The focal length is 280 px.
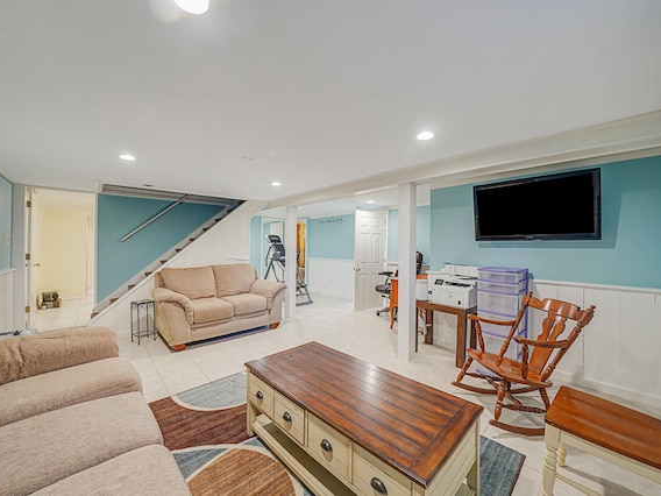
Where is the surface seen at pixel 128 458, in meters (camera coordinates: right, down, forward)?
(-0.80, 0.83, 1.10)

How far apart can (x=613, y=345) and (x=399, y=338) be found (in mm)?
1861

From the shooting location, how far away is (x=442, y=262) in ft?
12.3

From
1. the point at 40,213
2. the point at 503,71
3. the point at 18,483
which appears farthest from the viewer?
the point at 40,213

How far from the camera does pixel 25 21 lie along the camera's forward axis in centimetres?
102

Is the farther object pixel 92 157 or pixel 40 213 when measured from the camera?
pixel 40 213

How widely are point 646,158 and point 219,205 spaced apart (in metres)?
5.72

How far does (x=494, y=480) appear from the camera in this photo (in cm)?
164

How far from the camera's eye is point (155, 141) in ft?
7.37

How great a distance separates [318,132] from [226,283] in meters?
3.22

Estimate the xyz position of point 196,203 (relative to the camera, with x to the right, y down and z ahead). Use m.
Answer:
(-2.53, -0.84, 5.21)

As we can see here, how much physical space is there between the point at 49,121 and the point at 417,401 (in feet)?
9.63

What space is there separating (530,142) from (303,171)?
2104 mm

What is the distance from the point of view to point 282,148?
243cm

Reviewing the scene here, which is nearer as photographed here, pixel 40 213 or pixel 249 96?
pixel 249 96

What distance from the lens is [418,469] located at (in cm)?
108

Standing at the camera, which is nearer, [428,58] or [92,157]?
[428,58]

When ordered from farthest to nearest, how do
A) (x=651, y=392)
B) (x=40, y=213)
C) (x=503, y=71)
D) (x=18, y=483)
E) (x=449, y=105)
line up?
1. (x=40, y=213)
2. (x=651, y=392)
3. (x=449, y=105)
4. (x=503, y=71)
5. (x=18, y=483)

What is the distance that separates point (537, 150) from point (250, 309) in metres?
3.73

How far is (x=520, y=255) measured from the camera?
3.08m

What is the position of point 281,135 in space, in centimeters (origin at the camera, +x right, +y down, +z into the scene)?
(-38, -85, 214)

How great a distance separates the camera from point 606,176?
256cm

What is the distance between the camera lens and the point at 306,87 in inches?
58.8
